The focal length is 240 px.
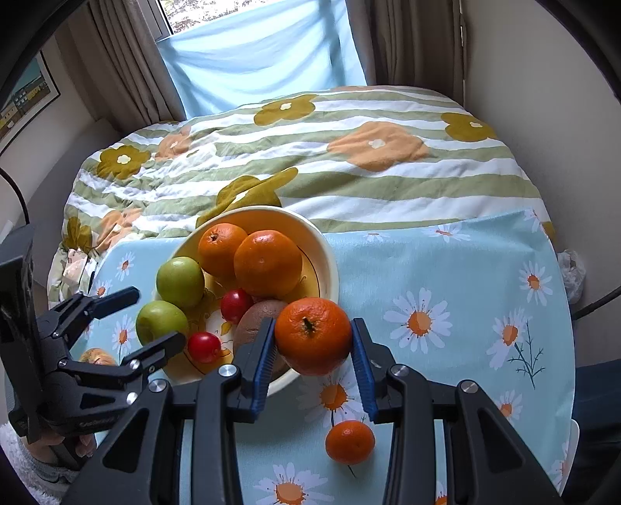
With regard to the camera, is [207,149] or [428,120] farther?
[207,149]

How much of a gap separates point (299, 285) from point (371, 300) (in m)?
0.068

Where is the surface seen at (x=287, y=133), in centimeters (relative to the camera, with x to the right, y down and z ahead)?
(-8.0, -45.0, 72.3)

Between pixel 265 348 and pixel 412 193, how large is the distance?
518mm

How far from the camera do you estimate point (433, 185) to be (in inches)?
19.38

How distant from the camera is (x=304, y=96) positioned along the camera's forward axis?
2.755ft

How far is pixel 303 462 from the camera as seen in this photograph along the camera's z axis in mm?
148

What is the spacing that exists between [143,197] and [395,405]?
41.82 inches

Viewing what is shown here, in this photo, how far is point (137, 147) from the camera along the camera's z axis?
0.920m

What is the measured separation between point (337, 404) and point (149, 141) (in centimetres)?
145.4

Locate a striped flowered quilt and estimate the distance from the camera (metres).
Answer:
(349, 163), 0.557 metres

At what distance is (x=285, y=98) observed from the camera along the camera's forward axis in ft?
2.898

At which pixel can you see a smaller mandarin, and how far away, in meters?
[349, 442], 0.130 meters

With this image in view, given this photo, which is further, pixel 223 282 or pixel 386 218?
pixel 386 218

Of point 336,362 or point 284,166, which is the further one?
point 284,166

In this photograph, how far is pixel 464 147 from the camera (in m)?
0.534

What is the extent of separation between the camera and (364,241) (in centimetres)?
24.5

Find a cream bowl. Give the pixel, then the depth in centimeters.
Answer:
[330,264], 19.6 centimeters

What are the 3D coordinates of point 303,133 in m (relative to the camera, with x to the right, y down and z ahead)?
(-0.026, -0.436, 0.705)

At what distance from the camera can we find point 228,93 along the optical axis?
43.49 inches
